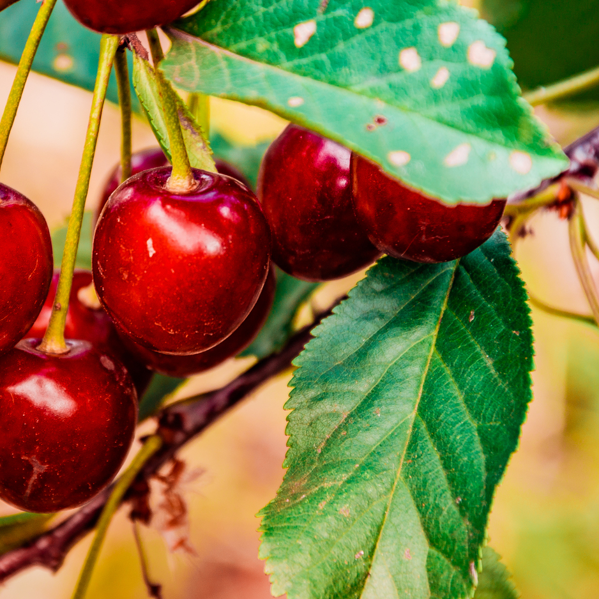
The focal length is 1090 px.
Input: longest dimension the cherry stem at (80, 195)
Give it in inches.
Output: 1.5 inches.
